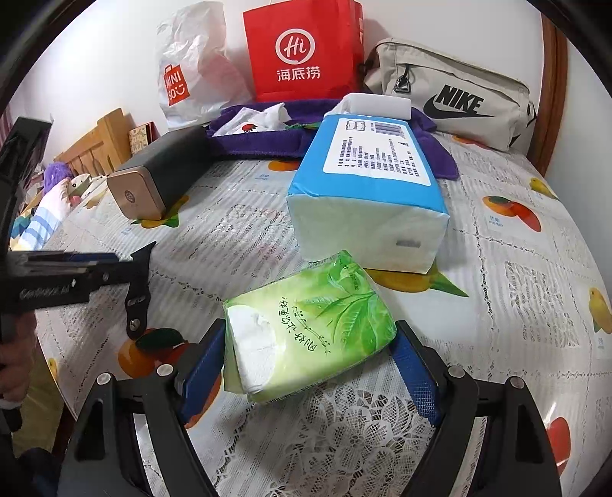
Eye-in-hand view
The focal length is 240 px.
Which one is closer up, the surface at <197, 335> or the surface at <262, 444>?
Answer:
Looking at the surface at <197, 335> and the surface at <262, 444>, the camera sits closer to the surface at <262, 444>.
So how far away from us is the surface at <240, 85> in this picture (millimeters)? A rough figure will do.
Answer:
The surface at <240, 85> is at a depth of 413 millimetres.
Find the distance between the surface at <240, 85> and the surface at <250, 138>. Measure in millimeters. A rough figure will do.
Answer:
distance from the surface at <240, 85> to the surface at <250, 138> is roughly 317 millimetres
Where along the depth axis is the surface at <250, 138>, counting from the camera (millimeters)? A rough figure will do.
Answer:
The z-distance from the camera to the surface at <250, 138> is 250 millimetres.
